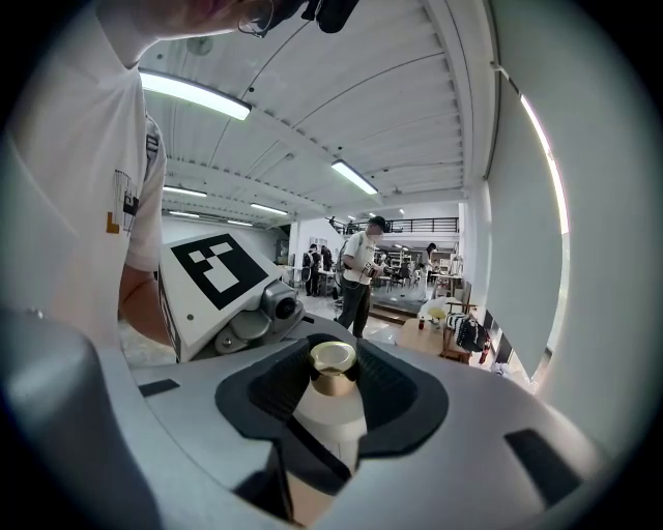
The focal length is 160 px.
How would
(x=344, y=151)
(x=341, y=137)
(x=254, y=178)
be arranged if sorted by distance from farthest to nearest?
1. (x=254, y=178)
2. (x=344, y=151)
3. (x=341, y=137)

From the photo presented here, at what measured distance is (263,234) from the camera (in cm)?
603.6

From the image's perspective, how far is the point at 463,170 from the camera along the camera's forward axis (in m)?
2.01

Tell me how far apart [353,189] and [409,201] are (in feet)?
4.49

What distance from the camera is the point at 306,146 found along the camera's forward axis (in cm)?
199.9

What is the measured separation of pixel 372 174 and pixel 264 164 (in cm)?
209.8

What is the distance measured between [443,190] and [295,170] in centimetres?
318.3

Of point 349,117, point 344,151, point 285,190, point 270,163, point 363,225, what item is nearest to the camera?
point 349,117

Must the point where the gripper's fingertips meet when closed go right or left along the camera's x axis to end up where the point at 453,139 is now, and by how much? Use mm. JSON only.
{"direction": "right", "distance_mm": 1581}

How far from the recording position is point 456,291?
9.093 feet

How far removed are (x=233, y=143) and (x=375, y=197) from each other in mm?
3073

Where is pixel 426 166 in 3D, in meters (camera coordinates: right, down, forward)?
(1.574, -1.618, 2.230)

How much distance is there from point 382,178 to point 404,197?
89.1 centimetres

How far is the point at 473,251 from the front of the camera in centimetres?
197.0

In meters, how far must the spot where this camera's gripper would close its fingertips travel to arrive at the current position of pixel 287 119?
2.37

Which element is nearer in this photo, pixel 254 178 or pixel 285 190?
pixel 254 178

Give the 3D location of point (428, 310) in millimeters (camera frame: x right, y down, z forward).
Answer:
(1741, 922, 2591)

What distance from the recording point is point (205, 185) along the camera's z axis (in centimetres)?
318.8

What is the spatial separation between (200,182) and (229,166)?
4.184ft

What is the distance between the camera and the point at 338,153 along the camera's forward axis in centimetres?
227.2

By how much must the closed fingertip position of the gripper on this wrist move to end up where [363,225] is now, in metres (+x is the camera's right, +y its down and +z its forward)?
(0.955, -1.219, 4.959)

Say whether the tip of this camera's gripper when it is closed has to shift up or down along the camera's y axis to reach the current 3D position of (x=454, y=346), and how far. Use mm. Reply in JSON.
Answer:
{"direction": "down", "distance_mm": 791}

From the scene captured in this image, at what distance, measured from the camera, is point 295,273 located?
5.63 m

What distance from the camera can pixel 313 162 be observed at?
2.54 metres

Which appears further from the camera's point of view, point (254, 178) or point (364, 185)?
point (254, 178)

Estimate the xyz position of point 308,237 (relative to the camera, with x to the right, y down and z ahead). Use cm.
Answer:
(-93.9, -82.3, 555.8)

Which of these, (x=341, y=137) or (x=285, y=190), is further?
(x=285, y=190)
